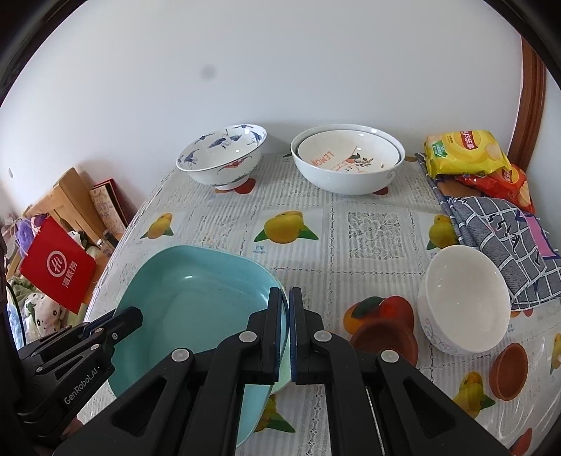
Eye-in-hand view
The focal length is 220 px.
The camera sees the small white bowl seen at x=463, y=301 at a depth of 19.7 centimeters.
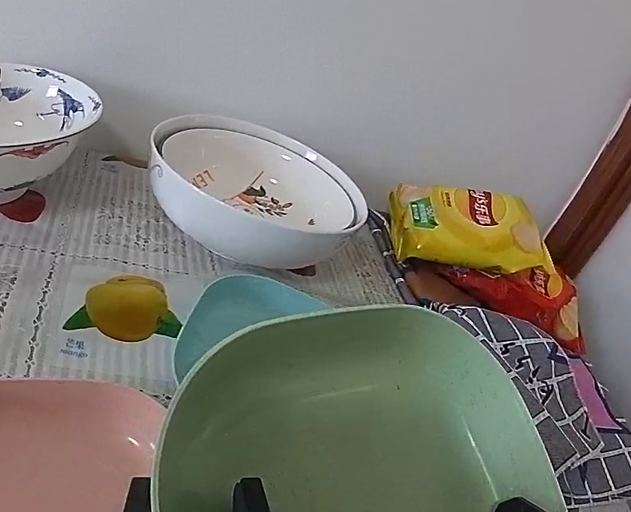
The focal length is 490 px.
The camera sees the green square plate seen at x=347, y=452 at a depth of 15.0 centimeters.
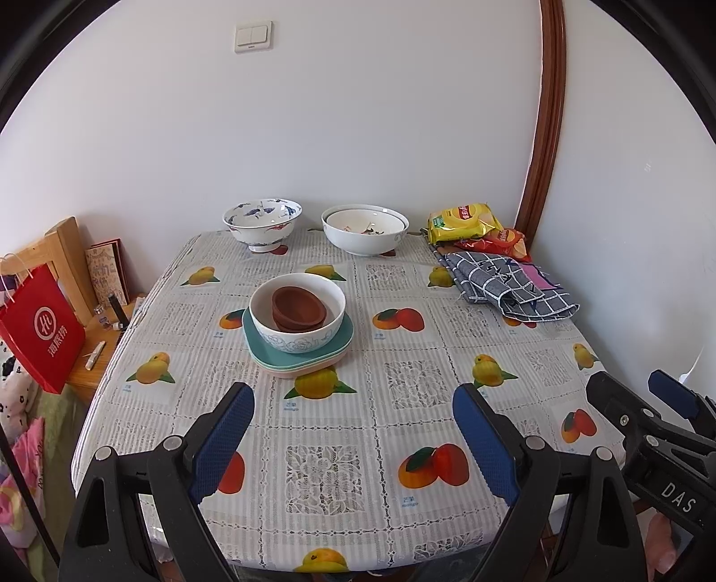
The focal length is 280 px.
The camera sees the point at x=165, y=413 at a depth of 27.3 centimeters.
